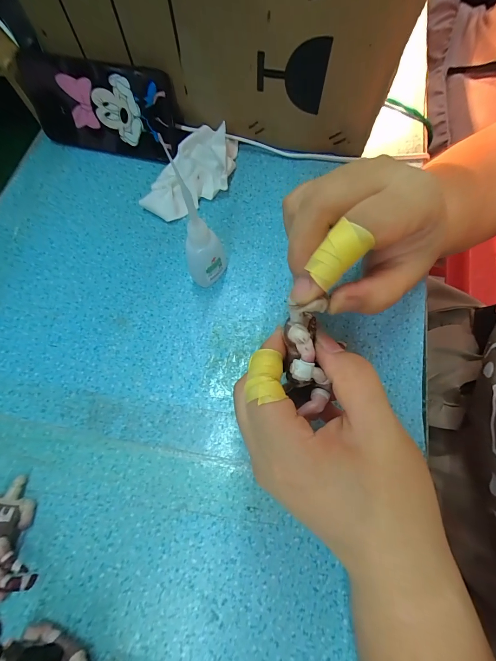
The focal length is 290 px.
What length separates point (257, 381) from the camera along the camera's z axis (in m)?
0.134

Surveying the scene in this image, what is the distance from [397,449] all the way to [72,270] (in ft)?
0.955

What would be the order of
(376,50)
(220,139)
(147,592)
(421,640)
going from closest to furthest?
(421,640) < (147,592) < (376,50) < (220,139)

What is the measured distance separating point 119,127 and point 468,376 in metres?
0.455

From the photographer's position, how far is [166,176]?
290 mm

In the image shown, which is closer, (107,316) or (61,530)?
(61,530)

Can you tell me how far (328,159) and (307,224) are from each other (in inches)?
8.73

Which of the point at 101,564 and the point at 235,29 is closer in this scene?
the point at 101,564

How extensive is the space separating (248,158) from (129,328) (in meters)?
0.222

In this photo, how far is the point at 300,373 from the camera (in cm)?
14.0

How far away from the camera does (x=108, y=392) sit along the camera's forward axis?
9.01 inches

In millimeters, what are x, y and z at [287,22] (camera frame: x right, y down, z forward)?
(29, -224, 207)

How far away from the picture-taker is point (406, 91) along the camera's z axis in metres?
0.462

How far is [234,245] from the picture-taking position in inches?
10.75

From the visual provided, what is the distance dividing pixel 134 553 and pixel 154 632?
0.146 feet

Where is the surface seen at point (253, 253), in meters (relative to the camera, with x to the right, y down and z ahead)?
(0.005, -0.073, 0.269)

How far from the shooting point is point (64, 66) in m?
0.267

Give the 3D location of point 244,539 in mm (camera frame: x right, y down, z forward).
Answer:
(-2, 141, 193)

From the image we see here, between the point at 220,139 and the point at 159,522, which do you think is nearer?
the point at 159,522

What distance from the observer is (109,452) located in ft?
0.698

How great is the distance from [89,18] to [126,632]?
0.454 m

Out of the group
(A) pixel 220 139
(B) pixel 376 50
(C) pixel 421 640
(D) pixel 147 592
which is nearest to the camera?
(C) pixel 421 640

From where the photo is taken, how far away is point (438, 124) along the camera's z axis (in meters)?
0.622
